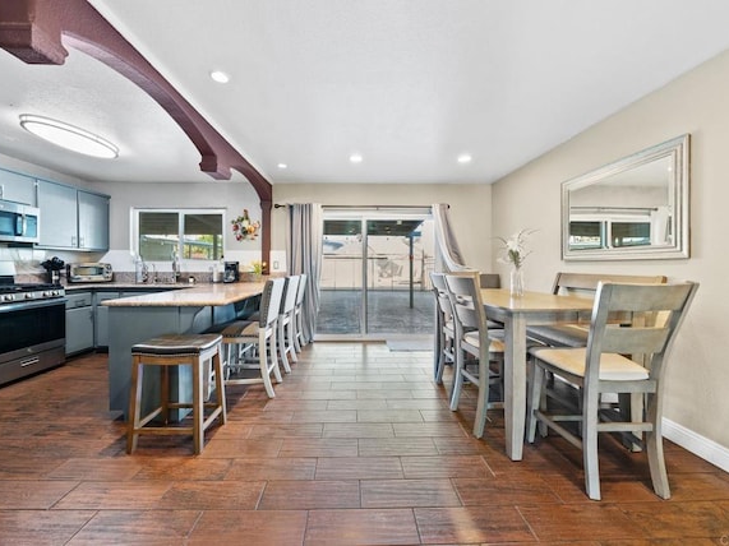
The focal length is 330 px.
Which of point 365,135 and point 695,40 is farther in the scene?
point 365,135

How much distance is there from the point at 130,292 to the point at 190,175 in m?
1.67

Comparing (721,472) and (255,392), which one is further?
(255,392)

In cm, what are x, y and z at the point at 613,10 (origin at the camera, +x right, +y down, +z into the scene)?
(114, -120, 156)

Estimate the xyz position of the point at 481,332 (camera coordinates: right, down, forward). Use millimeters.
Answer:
(717, 364, 2067)

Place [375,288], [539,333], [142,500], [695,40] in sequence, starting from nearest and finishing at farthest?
1. [142,500]
2. [695,40]
3. [539,333]
4. [375,288]

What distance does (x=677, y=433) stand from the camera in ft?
6.84

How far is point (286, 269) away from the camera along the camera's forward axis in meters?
4.62

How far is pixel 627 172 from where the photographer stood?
249 centimetres

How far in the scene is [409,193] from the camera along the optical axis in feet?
15.4

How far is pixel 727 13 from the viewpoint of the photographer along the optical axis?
1587 mm

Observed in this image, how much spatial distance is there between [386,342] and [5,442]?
3.65 metres

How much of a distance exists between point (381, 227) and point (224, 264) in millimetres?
2363

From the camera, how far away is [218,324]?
294 centimetres

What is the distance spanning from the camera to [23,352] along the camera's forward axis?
302 centimetres

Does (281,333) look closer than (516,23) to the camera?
No

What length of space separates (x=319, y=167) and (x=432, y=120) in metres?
1.64

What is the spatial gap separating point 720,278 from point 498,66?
1.71 metres

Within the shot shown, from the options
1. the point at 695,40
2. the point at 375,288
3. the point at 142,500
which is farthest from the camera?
the point at 375,288

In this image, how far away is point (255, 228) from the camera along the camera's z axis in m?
4.64

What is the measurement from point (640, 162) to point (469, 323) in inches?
65.5

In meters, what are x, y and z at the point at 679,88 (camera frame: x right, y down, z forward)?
(1.93, -1.13, 2.10)

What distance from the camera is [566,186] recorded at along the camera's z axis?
3147 mm
